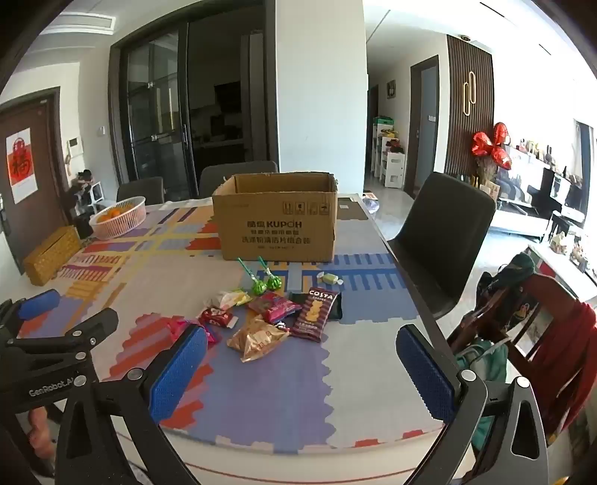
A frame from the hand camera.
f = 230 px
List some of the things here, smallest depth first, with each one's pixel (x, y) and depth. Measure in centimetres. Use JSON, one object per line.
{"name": "gold snack bag", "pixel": [257, 338], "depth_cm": 26.6}
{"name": "maroon Costa snack packet", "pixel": [310, 323], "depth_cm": 31.7}
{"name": "red candy packet", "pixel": [214, 316], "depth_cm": 32.1}
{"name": "red candy packet", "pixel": [273, 307], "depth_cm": 32.5}
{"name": "green lollipop", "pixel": [258, 287], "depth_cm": 37.8}
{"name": "green lollipop", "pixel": [274, 282], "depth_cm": 38.9}
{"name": "brown cardboard box", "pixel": [288, 216], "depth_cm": 40.8}
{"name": "wrapped green candy", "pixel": [328, 278], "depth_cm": 40.9}
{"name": "white plastic basket", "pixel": [116, 227], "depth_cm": 59.7}
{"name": "black chair", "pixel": [438, 244], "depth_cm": 72.5}
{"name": "black chair", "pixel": [152, 188], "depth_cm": 90.1}
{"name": "black chair", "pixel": [212, 177], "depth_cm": 94.2}
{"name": "red balloon", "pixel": [482, 146], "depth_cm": 170.7}

